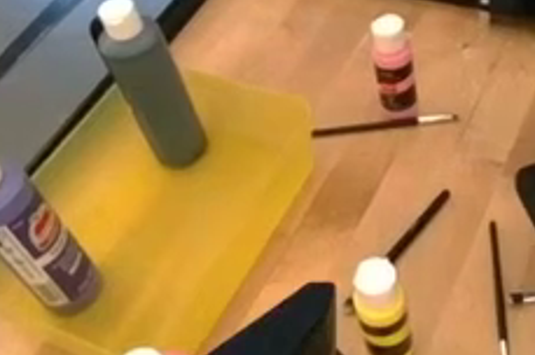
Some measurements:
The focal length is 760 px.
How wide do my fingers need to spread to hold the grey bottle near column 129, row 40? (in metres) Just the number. 0.047
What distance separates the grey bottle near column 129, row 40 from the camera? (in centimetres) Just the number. 57.8
